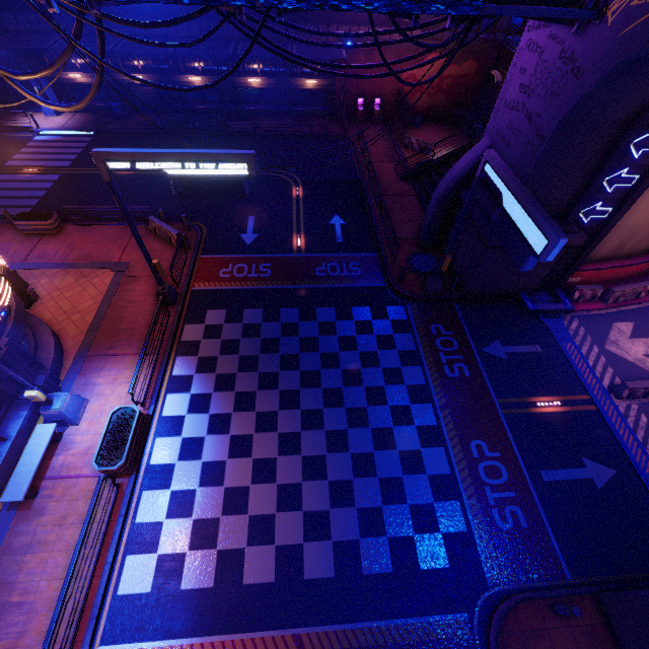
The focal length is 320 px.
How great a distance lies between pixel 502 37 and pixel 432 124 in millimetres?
7822

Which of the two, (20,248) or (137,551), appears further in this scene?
(20,248)

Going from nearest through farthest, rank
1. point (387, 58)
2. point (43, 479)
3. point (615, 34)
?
point (615, 34) < point (43, 479) < point (387, 58)

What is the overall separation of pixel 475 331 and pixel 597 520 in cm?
836

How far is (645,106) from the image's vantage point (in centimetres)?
1077

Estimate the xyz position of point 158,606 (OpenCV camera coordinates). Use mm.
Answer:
(-4802, 8180, 9398)

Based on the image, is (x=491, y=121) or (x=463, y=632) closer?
(x=463, y=632)

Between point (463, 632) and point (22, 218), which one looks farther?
point (22, 218)

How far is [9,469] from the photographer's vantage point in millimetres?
11125

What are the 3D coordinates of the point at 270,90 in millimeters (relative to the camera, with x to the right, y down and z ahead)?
(-5034, -21688, 30109)

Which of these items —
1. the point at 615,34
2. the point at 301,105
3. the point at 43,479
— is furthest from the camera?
the point at 301,105

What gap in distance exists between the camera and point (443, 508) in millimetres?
11250

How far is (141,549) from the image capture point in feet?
33.5

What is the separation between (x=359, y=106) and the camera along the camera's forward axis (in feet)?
99.9

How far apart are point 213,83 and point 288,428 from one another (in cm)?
1224

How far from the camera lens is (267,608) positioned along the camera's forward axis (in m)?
9.47

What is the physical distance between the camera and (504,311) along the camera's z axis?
17.0 metres

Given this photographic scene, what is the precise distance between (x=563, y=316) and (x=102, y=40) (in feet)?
72.2

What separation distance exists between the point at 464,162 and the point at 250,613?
1972cm

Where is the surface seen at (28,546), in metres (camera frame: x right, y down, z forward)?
(-9.10, 6.82, 9.99)

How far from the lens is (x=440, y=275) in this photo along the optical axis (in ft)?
54.9

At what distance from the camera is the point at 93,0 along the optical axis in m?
8.60

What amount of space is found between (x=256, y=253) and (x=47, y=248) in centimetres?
1166
